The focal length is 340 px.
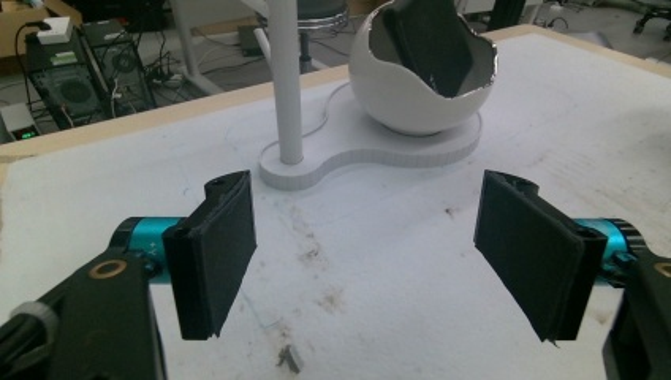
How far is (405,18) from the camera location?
261mm

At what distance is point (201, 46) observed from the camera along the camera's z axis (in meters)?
2.122

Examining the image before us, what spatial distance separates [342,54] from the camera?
6.748 ft

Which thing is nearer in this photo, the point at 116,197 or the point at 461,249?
the point at 461,249

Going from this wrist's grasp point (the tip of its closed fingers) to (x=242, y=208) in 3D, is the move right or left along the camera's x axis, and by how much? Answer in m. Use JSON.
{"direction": "left", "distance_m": 0.035}

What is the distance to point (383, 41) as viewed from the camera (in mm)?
275

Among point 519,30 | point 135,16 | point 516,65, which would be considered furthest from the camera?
point 135,16

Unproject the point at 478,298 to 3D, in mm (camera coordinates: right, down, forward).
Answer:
(93, 71, 224)

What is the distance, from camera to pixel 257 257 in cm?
24.2

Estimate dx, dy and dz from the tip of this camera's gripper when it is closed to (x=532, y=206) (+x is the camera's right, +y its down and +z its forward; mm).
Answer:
(38, -3, -30)

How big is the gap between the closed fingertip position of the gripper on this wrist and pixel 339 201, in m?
0.172

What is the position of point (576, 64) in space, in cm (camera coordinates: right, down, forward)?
(37.6, -19.6, 53.1)

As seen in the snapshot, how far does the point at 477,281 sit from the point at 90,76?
55.82 inches

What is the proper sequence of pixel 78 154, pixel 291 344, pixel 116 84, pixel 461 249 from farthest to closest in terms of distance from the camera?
pixel 116 84, pixel 78 154, pixel 461 249, pixel 291 344

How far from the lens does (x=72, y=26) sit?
134.9 centimetres

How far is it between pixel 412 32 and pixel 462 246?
17.0 centimetres

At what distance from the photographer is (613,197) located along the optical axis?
30.3 cm

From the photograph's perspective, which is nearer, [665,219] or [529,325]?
[529,325]

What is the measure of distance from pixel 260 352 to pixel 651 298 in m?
0.182

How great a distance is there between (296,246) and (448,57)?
21.8 cm

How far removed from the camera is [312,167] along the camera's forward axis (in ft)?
0.974

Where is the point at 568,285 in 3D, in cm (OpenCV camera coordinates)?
(4.9, 2.0, 7.2)

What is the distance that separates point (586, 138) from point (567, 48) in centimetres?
30.4

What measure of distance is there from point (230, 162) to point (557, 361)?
286 millimetres

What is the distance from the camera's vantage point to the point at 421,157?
316 millimetres

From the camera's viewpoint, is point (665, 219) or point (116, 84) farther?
point (116, 84)

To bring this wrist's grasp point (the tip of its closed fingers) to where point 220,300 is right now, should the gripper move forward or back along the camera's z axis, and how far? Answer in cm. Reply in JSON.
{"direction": "back", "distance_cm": 3.3}
